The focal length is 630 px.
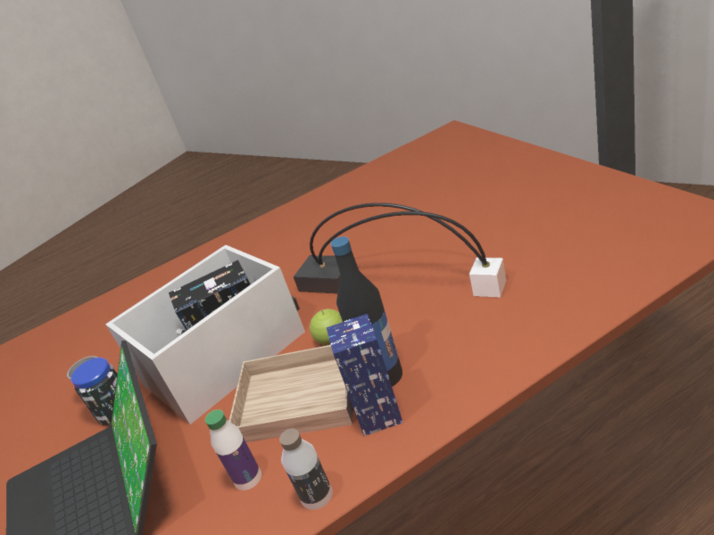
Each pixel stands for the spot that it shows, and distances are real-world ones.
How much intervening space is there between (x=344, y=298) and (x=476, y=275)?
0.34 meters

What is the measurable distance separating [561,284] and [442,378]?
32.8 centimetres

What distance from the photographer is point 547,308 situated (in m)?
1.21

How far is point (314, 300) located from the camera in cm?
142.6

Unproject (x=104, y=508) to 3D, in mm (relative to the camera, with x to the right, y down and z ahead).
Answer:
(-424, 406, 1061)

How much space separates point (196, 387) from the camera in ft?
3.89

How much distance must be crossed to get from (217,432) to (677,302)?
78.81 inches

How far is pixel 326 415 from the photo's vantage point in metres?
1.08

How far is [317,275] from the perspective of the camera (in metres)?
1.42

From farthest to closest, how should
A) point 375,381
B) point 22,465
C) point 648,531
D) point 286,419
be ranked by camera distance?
point 648,531
point 22,465
point 286,419
point 375,381

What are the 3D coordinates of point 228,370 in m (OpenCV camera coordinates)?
(-0.249, 0.201, 1.227)

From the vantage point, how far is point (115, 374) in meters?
1.23

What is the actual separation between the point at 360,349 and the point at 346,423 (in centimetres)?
19.0

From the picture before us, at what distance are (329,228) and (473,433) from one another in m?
0.80

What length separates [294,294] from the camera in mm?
1467

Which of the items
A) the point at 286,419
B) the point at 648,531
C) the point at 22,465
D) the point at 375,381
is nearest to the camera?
the point at 375,381

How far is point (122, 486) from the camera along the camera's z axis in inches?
43.04

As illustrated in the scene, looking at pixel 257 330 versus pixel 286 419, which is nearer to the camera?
pixel 286 419

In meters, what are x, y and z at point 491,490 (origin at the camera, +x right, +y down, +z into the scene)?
(0.410, 0.682, 1.923)

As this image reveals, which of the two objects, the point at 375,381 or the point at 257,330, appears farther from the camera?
the point at 257,330

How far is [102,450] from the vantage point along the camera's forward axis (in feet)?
3.88

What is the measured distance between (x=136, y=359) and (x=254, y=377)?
231mm
